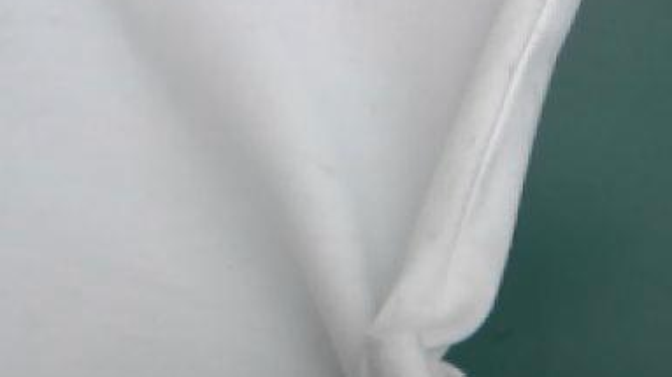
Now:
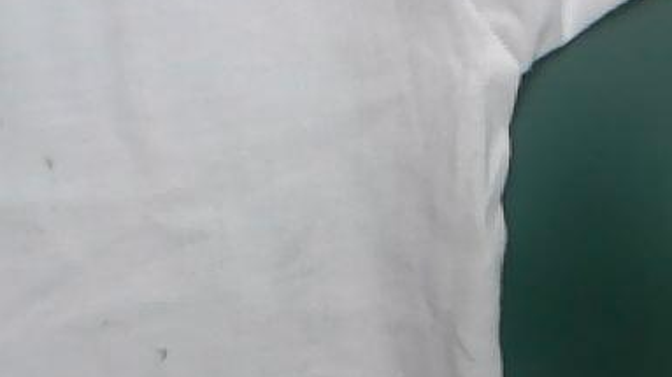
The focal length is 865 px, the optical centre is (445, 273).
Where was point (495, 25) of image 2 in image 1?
out of view
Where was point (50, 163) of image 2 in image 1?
out of view
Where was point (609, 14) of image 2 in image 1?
out of view
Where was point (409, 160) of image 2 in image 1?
out of view
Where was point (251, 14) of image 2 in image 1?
out of view
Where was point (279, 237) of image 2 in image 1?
out of view
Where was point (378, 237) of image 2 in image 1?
out of view
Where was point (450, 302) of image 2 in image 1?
out of view
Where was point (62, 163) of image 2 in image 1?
out of view
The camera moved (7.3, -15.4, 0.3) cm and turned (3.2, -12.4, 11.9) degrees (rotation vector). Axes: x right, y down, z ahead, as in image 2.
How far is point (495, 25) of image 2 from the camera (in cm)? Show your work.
In image 1: out of view, so can't triangulate
Depth ~ 18.4 cm
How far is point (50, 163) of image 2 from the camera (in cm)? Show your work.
In image 1: out of view, so can't triangulate
Depth ~ 21.2 cm
